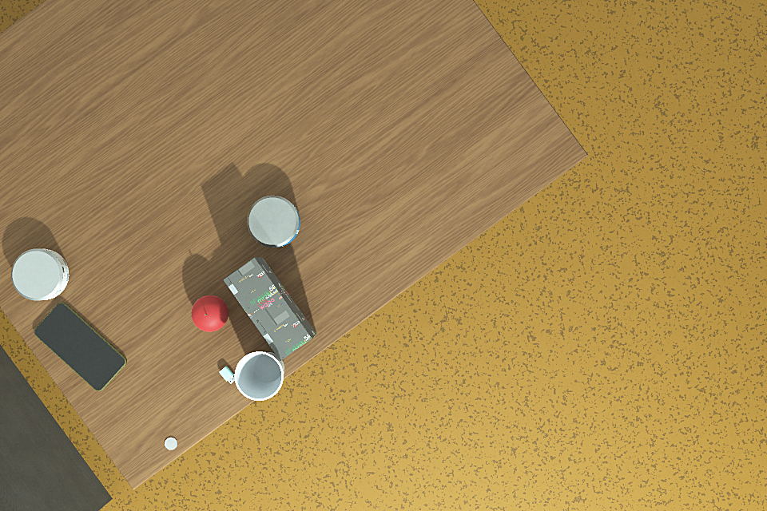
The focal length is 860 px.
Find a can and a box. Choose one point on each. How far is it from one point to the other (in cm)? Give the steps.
Can: at (40, 274), depth: about 140.2 cm
Box: at (270, 306), depth: about 134.3 cm
Difference across the image: about 38.5 cm
Depth difference = 140.2 - 134.3 = 5.9 cm
Distance = sqrt(difference across the image^2 + depth difference^2) = sqrt(38.5^2 + 5.9^2) = 38.9 cm
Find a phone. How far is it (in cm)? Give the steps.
Pixel: (80, 346)
Edge pixels: (46, 315), (114, 377)
Span in the image = sqrt((114 - 46)^2 + (377 - 315)^2) = 92 px
True span: about 15.2 cm
Depth = focal length * true span / span in the image = 860 * 15.2 / 92 = 142.1 cm
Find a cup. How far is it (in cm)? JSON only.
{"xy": [260, 375], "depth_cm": 143.1}
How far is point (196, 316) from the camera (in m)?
1.385
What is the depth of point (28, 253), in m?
1.403
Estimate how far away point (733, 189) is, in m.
2.054
